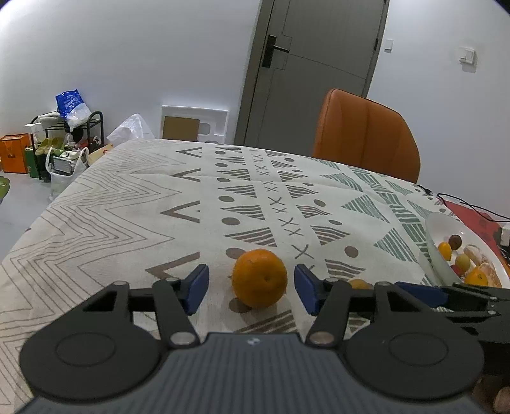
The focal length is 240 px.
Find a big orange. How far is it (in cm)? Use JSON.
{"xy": [259, 275], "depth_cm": 15.7}
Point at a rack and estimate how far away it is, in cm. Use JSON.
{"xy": [94, 119], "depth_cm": 131.8}
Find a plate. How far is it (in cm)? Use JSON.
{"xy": [440, 226], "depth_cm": 29.2}
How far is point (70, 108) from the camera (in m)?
1.130
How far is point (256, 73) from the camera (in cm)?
135.9
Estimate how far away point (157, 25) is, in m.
1.079
